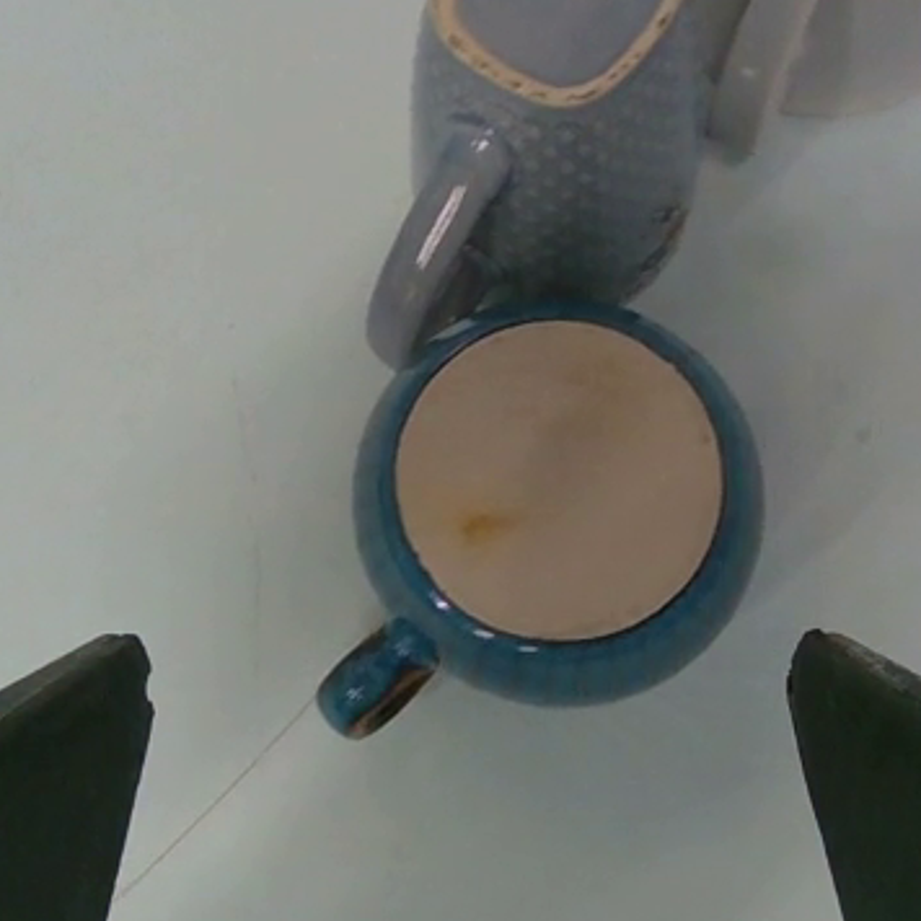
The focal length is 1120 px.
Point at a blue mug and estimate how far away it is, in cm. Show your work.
Pixel: (557, 459)
Endpoints: (354, 531), (759, 473)
Span in the image = sqrt((759 - 354)^2 + (531 - 473)^2) = 409 px
Physical span: about 7.9 cm
Distance = focal length * physical span / span in the image = 1120 * 7.9 / 409 = 21.6 cm
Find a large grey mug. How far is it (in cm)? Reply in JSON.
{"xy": [557, 84], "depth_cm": 19.8}
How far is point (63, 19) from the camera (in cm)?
30.3
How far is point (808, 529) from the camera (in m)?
0.269
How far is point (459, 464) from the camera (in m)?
0.212
